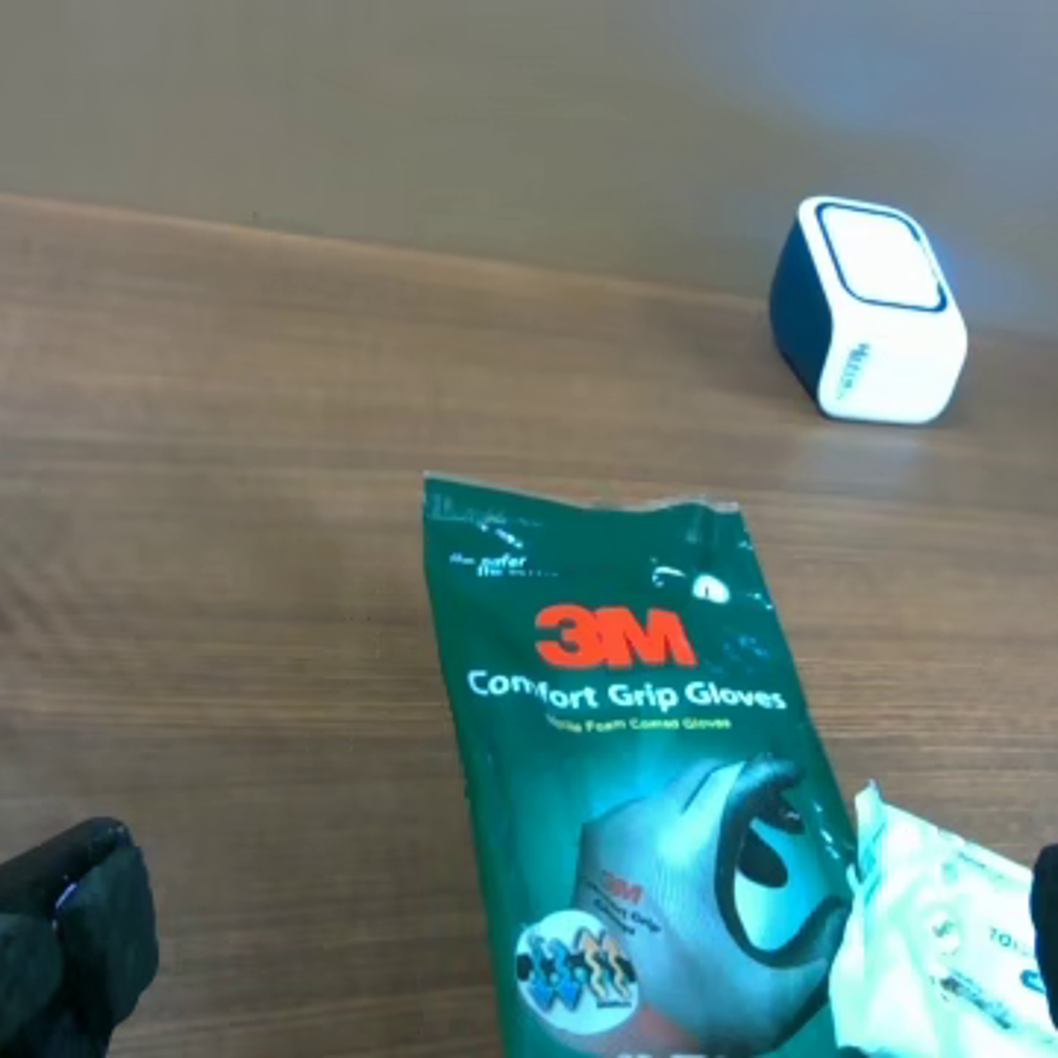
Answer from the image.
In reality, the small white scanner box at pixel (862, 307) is 109 millimeters wide.
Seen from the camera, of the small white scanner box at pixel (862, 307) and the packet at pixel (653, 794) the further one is the small white scanner box.
